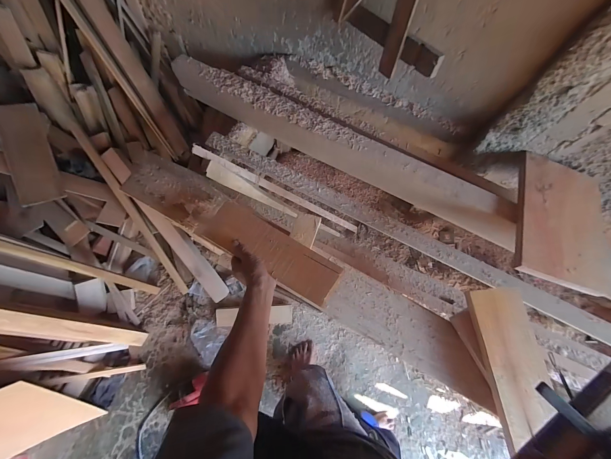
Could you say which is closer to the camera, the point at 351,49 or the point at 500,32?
the point at 500,32

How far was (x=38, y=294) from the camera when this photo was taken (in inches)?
44.27

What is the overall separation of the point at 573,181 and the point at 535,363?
0.512m

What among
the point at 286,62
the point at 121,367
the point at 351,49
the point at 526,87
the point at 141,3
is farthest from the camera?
the point at 121,367

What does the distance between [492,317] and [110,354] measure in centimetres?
147.9

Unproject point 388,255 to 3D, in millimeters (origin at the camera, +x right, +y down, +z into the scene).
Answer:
(401, 128, 1251)

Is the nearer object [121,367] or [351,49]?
[351,49]

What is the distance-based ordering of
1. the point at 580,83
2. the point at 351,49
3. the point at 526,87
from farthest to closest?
1. the point at 351,49
2. the point at 526,87
3. the point at 580,83

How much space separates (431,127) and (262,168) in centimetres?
57.2

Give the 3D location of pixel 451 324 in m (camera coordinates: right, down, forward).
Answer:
(0.360, 0.233, 0.637)

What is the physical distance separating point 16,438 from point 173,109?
1.521 metres

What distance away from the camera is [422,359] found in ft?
1.998

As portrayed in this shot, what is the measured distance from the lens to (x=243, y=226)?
0.620 m

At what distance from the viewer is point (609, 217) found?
811 millimetres

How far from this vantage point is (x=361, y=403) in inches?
45.55

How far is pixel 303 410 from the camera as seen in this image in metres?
0.504

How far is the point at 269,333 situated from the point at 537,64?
1.297 meters

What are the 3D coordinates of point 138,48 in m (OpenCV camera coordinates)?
(-0.746, -0.807, 1.154)

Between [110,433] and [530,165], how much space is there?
1.829 m

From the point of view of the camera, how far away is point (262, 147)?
1.172m

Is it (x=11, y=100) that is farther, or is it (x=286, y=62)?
(x=11, y=100)

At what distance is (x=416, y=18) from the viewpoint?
63.9 cm

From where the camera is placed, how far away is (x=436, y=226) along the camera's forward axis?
1183 mm
